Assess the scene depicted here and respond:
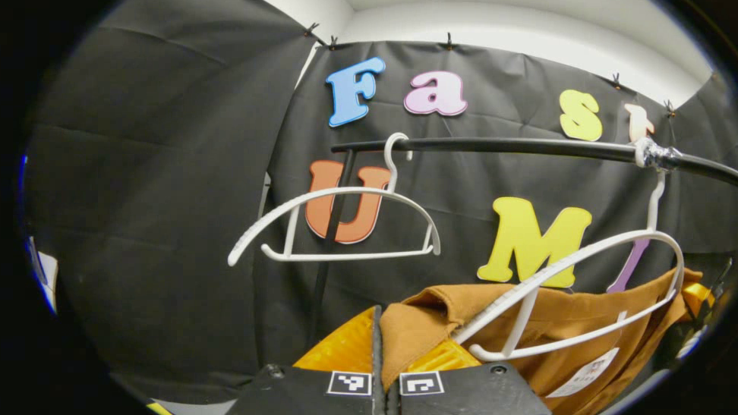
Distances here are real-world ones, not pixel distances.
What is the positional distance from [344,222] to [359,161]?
0.229 metres

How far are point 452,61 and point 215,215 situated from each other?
40.57 inches

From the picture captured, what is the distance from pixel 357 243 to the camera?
2.472 feet

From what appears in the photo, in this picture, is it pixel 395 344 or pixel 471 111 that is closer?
pixel 395 344

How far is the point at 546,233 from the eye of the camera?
553mm

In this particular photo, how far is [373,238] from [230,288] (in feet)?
1.776

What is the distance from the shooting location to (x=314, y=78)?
2.753 ft

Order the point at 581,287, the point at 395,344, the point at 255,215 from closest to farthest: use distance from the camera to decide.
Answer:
the point at 395,344 < the point at 581,287 < the point at 255,215

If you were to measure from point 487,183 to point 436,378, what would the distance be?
684 mm

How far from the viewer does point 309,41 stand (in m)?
0.805

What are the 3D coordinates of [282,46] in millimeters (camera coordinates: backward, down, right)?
(-712, -711, -363)

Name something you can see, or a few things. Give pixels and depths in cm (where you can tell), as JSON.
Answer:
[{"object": "empty hanger", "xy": [336, 223]}, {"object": "black rail", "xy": [511, 146], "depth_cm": 19.4}, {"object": "brown garment", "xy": [572, 318]}, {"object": "white hanger", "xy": [572, 287]}]

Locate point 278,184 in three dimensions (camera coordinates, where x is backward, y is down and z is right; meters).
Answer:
(-0.837, -0.092, -0.331)

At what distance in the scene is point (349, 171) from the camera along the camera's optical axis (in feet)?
1.245

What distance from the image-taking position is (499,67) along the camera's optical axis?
2.120 feet

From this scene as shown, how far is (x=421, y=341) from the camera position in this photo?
0.091m

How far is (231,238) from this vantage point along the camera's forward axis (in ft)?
2.346

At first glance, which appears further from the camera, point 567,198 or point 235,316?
point 235,316
